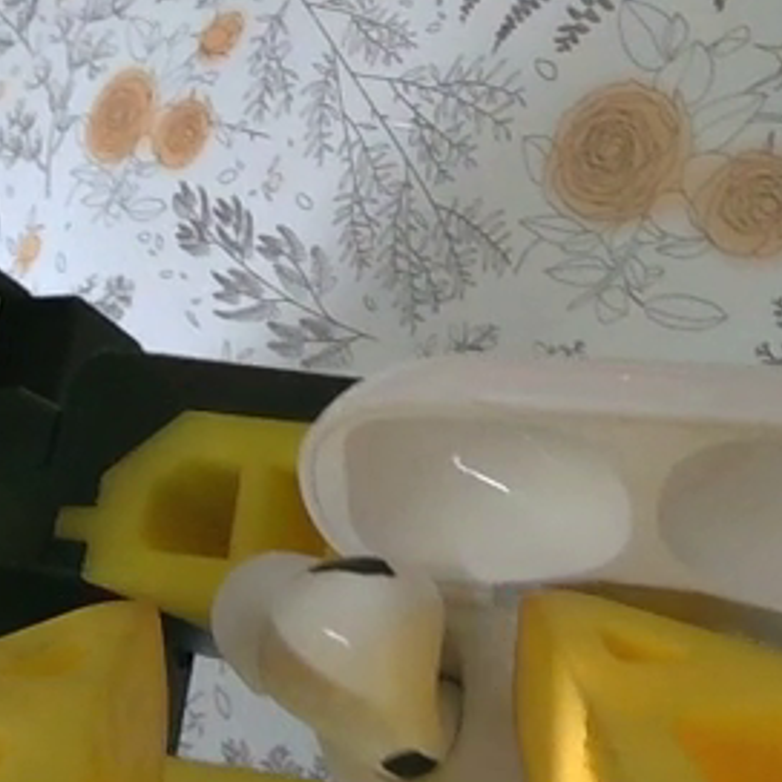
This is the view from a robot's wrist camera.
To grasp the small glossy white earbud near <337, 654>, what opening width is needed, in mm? 15 mm
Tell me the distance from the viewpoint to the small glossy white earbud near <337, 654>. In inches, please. 3.5 in
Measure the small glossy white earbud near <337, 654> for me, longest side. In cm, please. 2.3 cm
